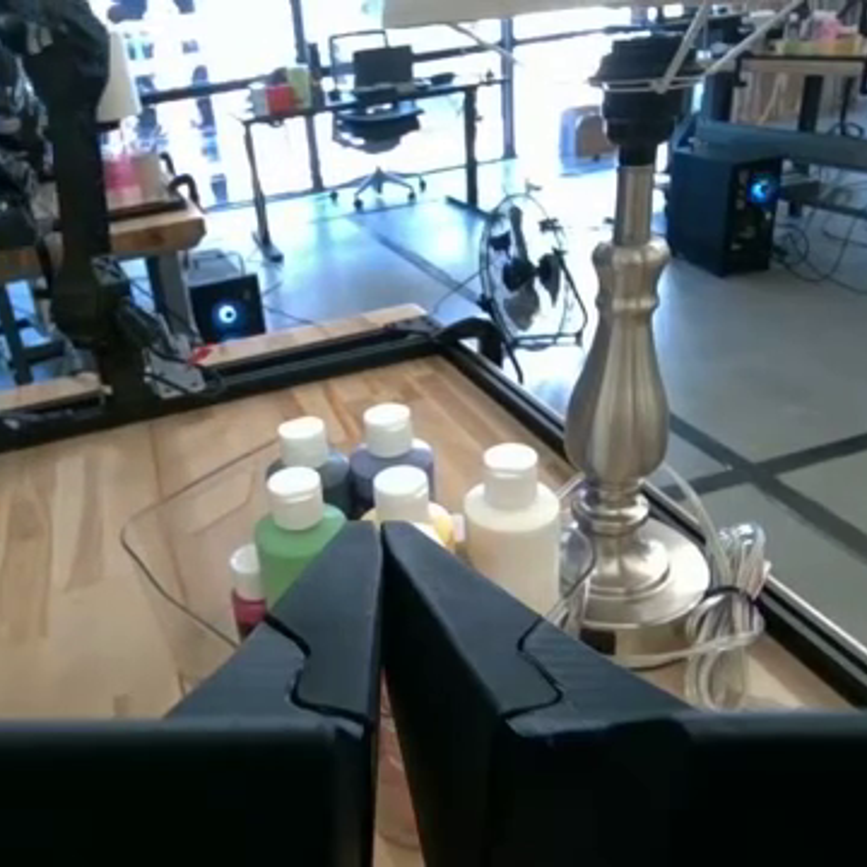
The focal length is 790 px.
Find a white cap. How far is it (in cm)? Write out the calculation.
Location: (292, 482)
Opposite edges: (296, 468), (296, 528)
Apparent size = 528 - 468 = 60 px
True size ≈ 3.0 cm
Depth = focal length × true size / apparent size = 790 × 3.0 / 60 = 39.5 cm
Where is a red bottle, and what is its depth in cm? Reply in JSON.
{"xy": [244, 603], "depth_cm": 45.7}
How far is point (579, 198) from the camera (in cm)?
355.3
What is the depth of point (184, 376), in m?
0.878
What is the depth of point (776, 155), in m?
2.998
